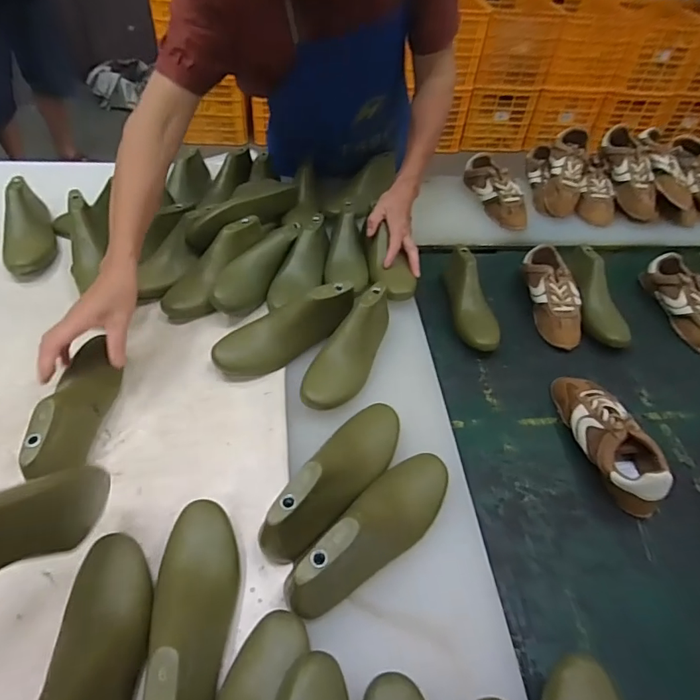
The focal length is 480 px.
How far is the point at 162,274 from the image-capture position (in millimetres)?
808

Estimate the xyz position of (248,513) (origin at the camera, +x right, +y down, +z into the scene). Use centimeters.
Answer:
(-11.7, 18.9, 55.8)

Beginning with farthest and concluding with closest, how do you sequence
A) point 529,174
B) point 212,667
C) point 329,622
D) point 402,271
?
point 529,174 > point 402,271 > point 329,622 > point 212,667

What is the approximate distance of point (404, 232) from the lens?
2.805 feet

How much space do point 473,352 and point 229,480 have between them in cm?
45.5

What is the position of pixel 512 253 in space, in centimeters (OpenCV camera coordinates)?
(34.6, -20.6, 103.1)

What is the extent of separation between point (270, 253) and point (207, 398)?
25.9cm

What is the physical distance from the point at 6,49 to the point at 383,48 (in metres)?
2.067

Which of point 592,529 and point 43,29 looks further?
point 43,29

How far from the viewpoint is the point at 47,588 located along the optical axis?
500 mm

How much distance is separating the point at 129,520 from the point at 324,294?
1.254 ft

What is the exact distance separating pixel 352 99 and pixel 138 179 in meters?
0.434

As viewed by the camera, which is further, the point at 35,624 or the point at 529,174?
the point at 529,174

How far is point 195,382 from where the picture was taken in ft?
2.263

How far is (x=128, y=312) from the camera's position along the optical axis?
2.028ft

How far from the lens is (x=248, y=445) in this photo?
2.041ft

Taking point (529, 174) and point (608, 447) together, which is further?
point (529, 174)

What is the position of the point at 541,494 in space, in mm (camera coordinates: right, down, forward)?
(259, 196, 653)

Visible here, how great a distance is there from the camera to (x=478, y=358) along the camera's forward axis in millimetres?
814

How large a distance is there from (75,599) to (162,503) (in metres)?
0.126

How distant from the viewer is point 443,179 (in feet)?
3.764

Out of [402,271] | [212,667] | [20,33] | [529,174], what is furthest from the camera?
[20,33]

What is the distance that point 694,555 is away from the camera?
60.9 centimetres
